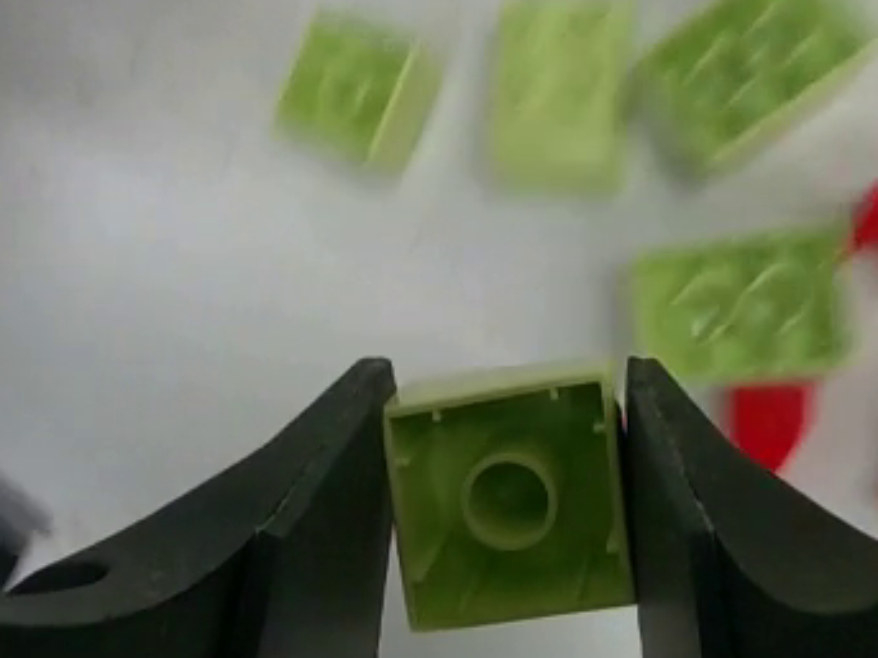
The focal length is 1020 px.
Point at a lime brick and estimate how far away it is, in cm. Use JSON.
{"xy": [502, 459], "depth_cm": 12.4}
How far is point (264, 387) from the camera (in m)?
0.275
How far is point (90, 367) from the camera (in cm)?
29.0
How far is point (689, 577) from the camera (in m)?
0.079
